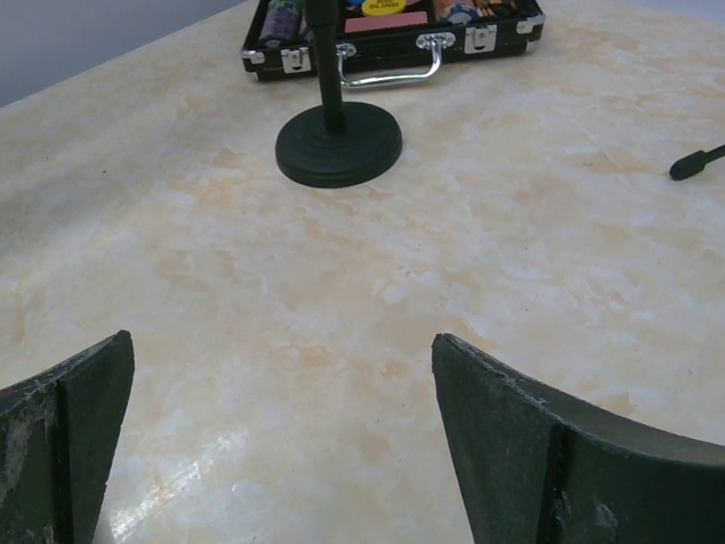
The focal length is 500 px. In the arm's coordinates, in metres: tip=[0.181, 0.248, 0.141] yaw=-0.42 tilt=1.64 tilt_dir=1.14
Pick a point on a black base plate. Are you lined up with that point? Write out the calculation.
Black base plate: pixel (327, 160)
Where the gripper would land, going straight down: (327, 504)
Offset right in the picture ≈ 0.014 m
Offset up in the picture ≈ 0.258 m
Picture right, in the arm's axes = (cos(yaw), sin(yaw)) = (cos(-0.42), sin(-0.42)) = (0.913, -0.408)
Picture up, in the arm's axes = (-sin(yaw), cos(yaw)) = (0.408, 0.913)
Move = offset right × picture right + offset up × picture up = 0.014 × (0.913, -0.408) + 0.258 × (0.408, 0.913) = (0.118, 0.230) m
Target = tip + move = (0.181, 0.248) + (0.118, 0.230) = (0.299, 0.478) m
Length of the move = √(0.118² + 0.230²) = 0.259 m
Lined up (within 0.02 m)? 0.259 ≥ 0.02, so no
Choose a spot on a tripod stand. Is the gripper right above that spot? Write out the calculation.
Tripod stand: pixel (700, 159)
Where the gripper would land, going straight down: (327, 504)
Offset right in the picture ≈ 0.272 m
Offset up in the picture ≈ 0.206 m
Picture right, in the arm's axes = (cos(yaw), sin(yaw)) = (cos(-0.42), sin(-0.42)) = (0.913, -0.408)
Picture up, in the arm's axes = (-sin(yaw), cos(yaw)) = (0.408, 0.913)
Move = offset right × picture right + offset up × picture up = 0.272 × (0.913, -0.408) + 0.206 × (0.408, 0.913) = (0.332, 0.077) m
Target = tip + move = (0.181, 0.248) + (0.332, 0.077) = (0.513, 0.325) m
Length of the move = √(0.332² + 0.077²) = 0.341 m
Lined up (within 0.02 m)? 0.341 ≥ 0.02, so no
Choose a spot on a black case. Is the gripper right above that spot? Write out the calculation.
Black case: pixel (397, 48)
Where the gripper would land, going straight down: (327, 504)
Offset right in the picture ≈ 0.093 m
Offset up in the picture ≈ 0.416 m
Picture right, in the arm's axes = (cos(yaw), sin(yaw)) = (cos(-0.42), sin(-0.42)) = (0.913, -0.408)
Picture up, in the arm's axes = (-sin(yaw), cos(yaw)) = (0.408, 0.913)
Move = offset right × picture right + offset up × picture up = 0.093 × (0.913, -0.408) + 0.416 × (0.408, 0.913) = (0.255, 0.342) m
Target = tip + move = (0.181, 0.248) + (0.255, 0.342) = (0.436, 0.590) m
Length of the move = √(0.255² + 0.342²) = 0.427 m
Lined up (within 0.02 m)? 0.427 ≥ 0.02, so no
